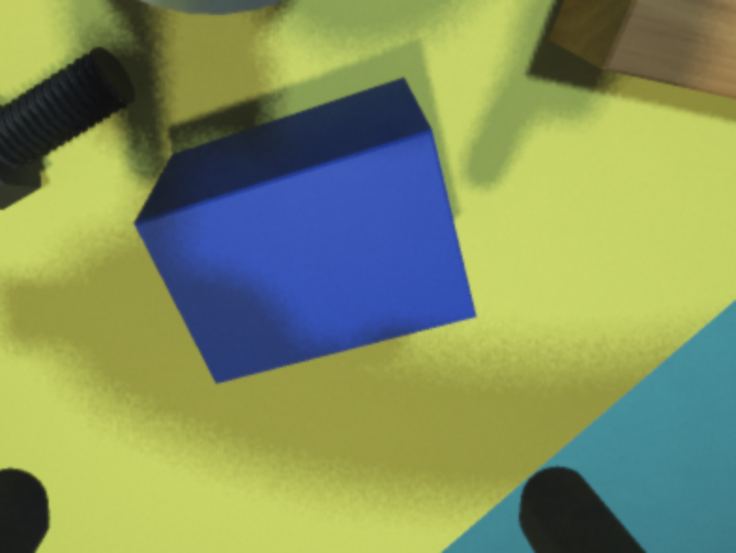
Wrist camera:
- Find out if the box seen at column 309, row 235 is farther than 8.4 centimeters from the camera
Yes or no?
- yes
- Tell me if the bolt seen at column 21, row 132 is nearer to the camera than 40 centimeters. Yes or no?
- yes
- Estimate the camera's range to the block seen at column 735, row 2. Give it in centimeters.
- It's about 16.8 centimeters away.
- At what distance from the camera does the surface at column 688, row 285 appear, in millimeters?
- About 265 millimeters.
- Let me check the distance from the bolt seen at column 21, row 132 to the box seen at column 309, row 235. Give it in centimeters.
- That's roughly 9.8 centimeters.
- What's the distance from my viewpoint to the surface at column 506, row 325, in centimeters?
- Depth: 26.9 centimeters.
